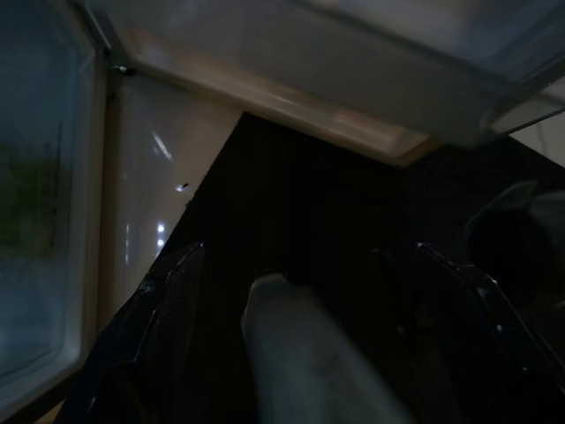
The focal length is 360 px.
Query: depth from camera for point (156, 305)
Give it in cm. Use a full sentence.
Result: The distance between the lens and point (156, 305) is 7.3 cm.
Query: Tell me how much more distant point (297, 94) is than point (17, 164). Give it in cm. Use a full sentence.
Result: Along the optical axis, point (297, 94) is offset behind point (17, 164) by 18.5 cm.
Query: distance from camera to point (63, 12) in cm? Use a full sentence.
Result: Point (63, 12) has a depth from the camera of 47.5 cm.
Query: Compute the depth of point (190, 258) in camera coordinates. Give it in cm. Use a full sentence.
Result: Looking through the camera, point (190, 258) is about 8.7 cm away.
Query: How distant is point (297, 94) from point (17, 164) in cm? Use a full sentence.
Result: The segment joining point (17, 164) and point (297, 94) has a length of 41.7 cm.
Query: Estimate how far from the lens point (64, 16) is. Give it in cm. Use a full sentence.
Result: The distance between the camera and point (64, 16) comes out to 48.1 cm.
